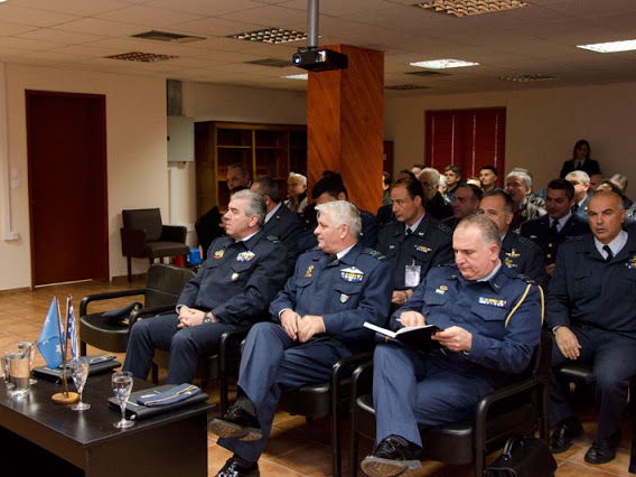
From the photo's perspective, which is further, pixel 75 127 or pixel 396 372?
pixel 75 127

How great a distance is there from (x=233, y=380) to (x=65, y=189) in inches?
221

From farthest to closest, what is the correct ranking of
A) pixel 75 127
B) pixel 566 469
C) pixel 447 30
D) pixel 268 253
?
pixel 75 127 > pixel 447 30 > pixel 268 253 > pixel 566 469

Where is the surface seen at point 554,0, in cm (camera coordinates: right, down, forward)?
(182, -183, 542)

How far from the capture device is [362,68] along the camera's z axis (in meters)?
7.47

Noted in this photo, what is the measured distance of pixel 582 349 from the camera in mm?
3919

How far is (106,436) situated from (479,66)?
777cm

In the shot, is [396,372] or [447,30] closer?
[396,372]

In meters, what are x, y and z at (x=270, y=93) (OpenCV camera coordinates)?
(-0.82, -2.50, 12.14)

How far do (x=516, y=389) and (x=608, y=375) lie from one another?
0.90m

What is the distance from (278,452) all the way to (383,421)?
3.77 ft

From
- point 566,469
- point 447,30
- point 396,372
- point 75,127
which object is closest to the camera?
point 396,372

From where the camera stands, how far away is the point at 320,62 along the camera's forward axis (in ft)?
16.5

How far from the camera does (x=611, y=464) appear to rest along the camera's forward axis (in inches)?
147

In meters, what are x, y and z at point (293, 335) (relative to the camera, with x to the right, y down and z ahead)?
(-0.13, 0.51, 3.69)

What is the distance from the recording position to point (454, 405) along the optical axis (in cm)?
301

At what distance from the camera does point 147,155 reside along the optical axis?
1018 centimetres

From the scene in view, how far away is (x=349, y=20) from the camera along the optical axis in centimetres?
610

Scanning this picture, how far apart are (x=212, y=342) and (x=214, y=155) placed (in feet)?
23.7

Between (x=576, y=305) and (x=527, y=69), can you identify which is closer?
(x=576, y=305)

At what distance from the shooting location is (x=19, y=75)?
880cm

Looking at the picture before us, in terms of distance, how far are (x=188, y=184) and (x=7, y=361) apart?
319 inches

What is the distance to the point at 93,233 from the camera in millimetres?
10024
